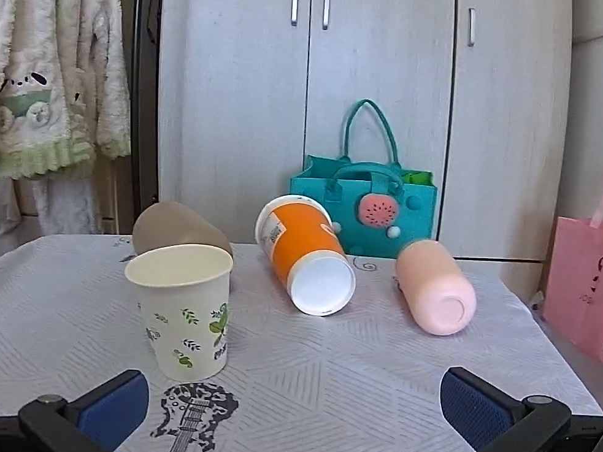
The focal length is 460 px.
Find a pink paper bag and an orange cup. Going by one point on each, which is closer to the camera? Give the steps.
Pink paper bag: at (599, 286), depth ≈ 78.3 cm
Orange cup: at (295, 233), depth ≈ 43.0 cm
Comparison: 43.0 < 78.3
Closer: orange cup
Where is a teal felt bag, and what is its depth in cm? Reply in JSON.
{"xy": [384, 206], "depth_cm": 86.6}
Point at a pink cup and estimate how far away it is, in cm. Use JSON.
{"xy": [441, 300], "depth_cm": 37.1}
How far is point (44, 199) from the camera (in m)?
1.010
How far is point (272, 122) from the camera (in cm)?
102.2
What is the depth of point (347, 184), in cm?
86.9
